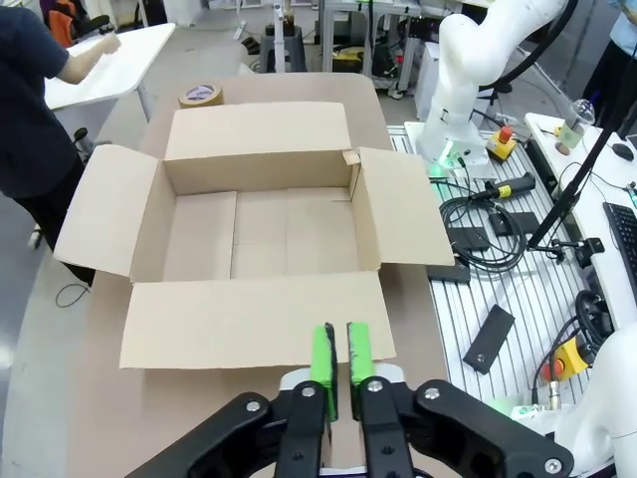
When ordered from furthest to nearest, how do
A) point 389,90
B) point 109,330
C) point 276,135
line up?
point 389,90 → point 276,135 → point 109,330

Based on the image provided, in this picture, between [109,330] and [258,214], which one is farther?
[258,214]

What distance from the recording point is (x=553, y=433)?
15.28 inches

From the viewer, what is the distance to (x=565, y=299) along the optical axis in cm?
72.8

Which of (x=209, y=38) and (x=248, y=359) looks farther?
(x=209, y=38)

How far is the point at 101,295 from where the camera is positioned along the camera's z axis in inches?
21.86

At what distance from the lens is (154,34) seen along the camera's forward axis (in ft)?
3.951

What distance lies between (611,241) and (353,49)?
7.452 ft

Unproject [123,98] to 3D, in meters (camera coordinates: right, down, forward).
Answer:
(-1.544, -1.163, 2.440)

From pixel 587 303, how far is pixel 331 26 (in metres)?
2.036

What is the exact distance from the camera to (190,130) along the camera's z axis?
63.5 cm

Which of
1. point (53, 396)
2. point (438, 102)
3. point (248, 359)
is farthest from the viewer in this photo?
point (53, 396)

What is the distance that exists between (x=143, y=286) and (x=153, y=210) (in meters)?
0.157

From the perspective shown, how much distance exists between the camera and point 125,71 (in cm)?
102.7

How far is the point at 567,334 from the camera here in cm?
67.7

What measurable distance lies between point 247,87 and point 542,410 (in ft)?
3.360

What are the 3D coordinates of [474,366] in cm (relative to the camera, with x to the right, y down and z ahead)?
(31.3, 24.6, 64.0)

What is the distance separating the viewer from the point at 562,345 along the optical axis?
59.3cm

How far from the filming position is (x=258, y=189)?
0.691 metres

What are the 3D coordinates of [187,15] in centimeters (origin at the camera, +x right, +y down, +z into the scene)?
(-139.7, -246.9, 318.3)

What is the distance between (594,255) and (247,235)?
0.835 m

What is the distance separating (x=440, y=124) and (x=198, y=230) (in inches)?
25.53

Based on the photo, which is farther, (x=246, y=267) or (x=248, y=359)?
(x=246, y=267)
